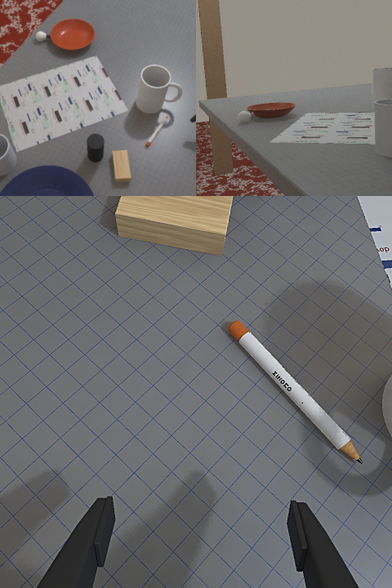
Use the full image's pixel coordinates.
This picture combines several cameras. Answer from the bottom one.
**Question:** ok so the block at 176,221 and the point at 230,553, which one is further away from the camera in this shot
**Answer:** the block at 176,221

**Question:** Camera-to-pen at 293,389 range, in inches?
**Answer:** 8.8 inches

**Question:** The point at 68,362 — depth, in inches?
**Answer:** 9.0 inches

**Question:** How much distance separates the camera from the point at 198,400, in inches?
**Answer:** 8.9 inches

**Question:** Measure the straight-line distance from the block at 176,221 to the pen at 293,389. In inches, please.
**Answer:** 4.8 inches

